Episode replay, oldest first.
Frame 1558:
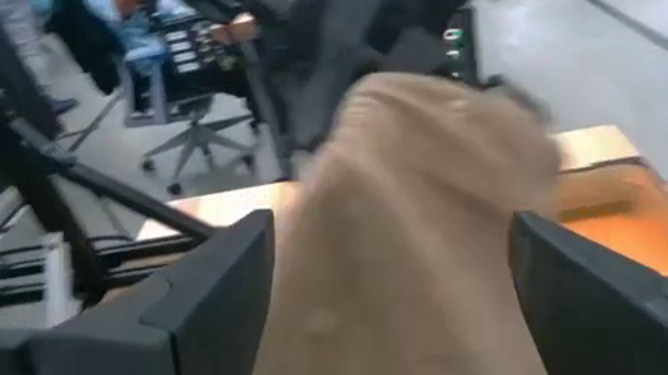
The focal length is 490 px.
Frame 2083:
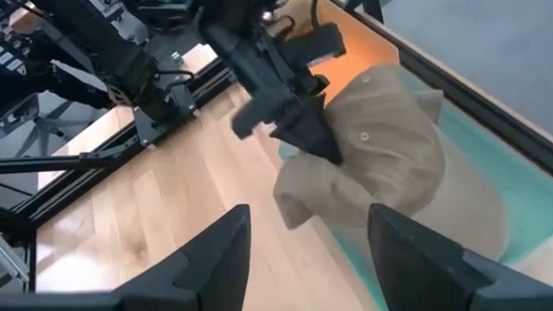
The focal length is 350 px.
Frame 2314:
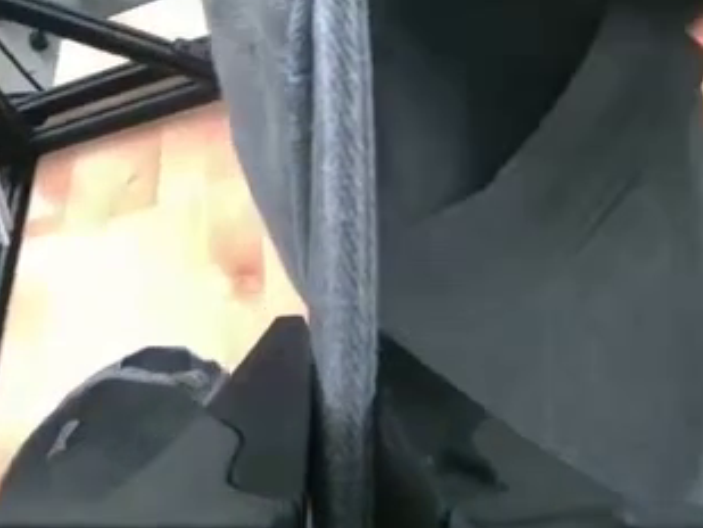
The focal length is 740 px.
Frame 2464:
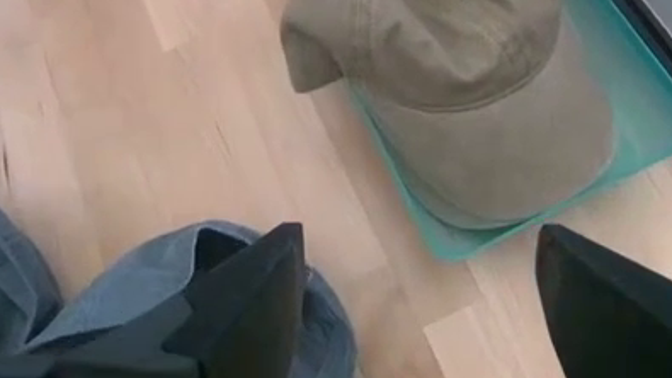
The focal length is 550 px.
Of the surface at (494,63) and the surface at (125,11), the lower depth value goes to the surface at (494,63).
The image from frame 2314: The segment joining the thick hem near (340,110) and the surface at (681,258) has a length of 0.11 meters.
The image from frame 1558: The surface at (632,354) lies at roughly 0.07 meters from the camera.
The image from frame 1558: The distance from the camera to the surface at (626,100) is 2.23 meters.
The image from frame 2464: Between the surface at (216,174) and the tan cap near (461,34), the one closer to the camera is the tan cap near (461,34).
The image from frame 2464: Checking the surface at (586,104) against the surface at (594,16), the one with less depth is the surface at (586,104).
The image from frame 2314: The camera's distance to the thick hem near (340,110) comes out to 0.08 meters.
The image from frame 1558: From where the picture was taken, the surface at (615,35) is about 2.81 meters away.
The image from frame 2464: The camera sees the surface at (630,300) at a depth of 0.07 meters.
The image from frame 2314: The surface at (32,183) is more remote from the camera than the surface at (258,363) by 0.59 meters.
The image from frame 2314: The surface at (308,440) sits 0.08 meters from the camera.
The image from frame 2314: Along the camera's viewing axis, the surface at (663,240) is 0.17 meters out.
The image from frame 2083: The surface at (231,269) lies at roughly 0.07 meters from the camera.
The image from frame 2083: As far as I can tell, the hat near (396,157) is 0.30 meters from the camera.
